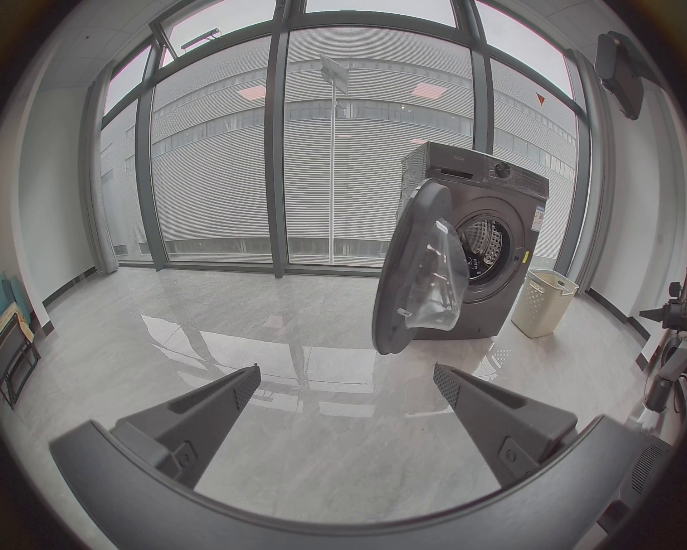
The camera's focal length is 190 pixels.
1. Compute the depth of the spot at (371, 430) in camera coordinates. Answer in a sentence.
In this image, the depth of the spot at (371, 430) is roughly 0.485 metres.
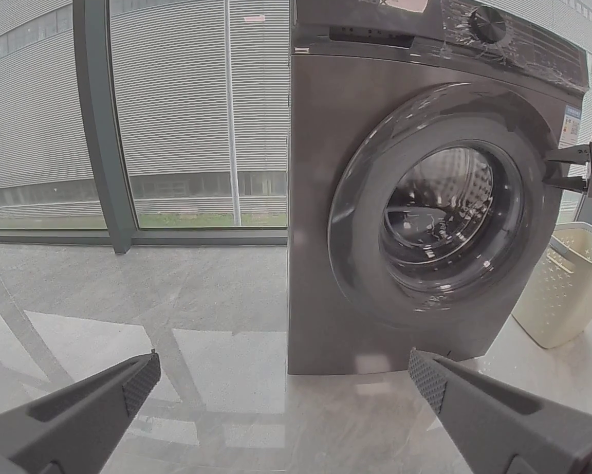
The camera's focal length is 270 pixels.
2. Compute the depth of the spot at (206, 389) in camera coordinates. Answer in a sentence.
In this image, the depth of the spot at (206, 389) is roughly 0.617 metres.
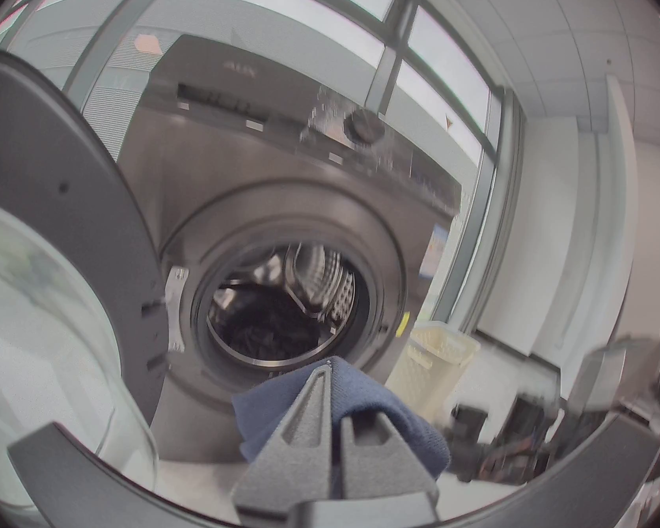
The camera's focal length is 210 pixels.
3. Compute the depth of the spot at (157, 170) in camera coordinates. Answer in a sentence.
In this image, the depth of the spot at (157, 170) is roughly 0.180 metres.
